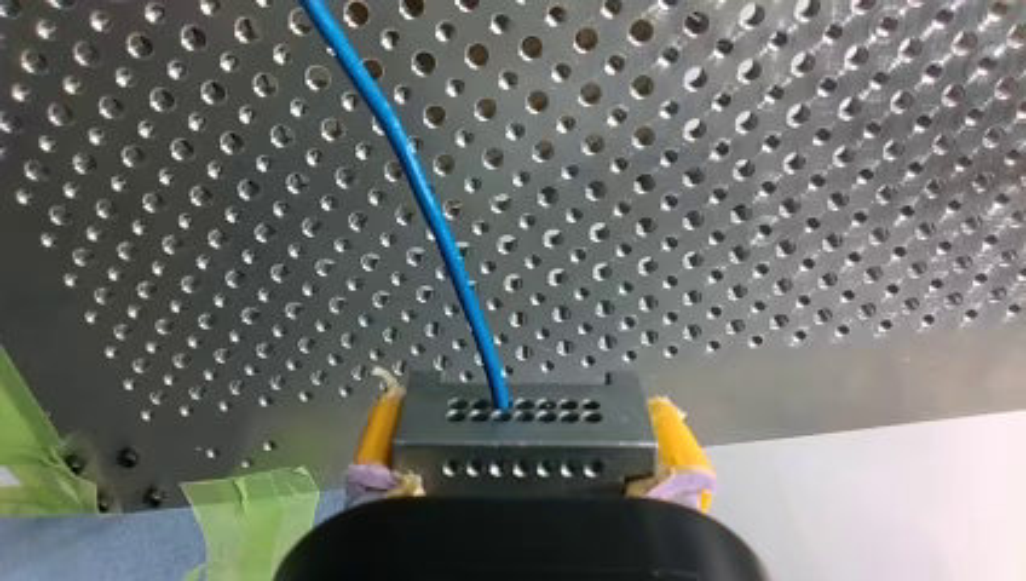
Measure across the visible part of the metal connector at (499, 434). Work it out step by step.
Physical size ≈ 4.0 cm
Edges: (393, 434), (654, 434)
Apparent size = 654 − 393 = 261 px
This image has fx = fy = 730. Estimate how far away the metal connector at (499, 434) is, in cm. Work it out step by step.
Depth = focal length × physical size ÷ apparent size = 730 × 4.0 ÷ 261 = 11.2 cm
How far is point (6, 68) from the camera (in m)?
0.267
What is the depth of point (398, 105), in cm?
27.9
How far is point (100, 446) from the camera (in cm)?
37.6
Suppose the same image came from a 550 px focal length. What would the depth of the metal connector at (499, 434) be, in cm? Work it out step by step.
Depth = focal length × physical size ÷ apparent size = 550 × 4.0 ÷ 261 = 8.4 cm
